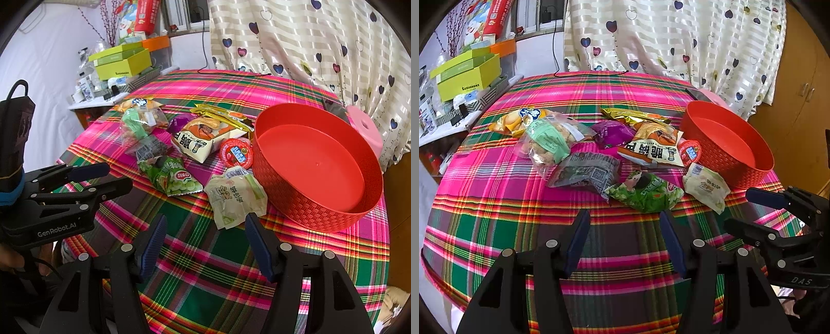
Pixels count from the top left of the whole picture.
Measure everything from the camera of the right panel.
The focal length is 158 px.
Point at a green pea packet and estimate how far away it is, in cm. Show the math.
Location: (645, 191)
Edges: (635, 209), (654, 174)
Size in pixels = √((654 − 635)² + (209 − 174)²) = 40 px
Real size ≈ 4.4 cm
Depth = focal length × real size ÷ size in pixels = 158 × 4.4 ÷ 40 = 17.4 cm
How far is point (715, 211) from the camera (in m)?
0.175
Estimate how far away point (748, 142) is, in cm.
30.1
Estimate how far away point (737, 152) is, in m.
0.281
